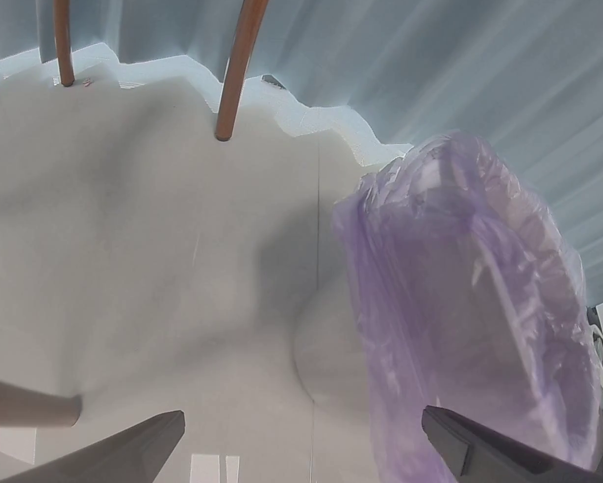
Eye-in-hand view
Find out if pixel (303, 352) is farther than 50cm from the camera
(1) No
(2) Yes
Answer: (1)
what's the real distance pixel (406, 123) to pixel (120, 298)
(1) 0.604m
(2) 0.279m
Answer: (1)
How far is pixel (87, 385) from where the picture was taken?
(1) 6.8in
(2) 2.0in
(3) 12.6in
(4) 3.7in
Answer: (1)
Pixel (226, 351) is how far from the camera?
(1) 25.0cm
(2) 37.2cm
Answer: (1)
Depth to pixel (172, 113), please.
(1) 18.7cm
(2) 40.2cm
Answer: (2)
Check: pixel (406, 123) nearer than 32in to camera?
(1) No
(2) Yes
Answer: (2)
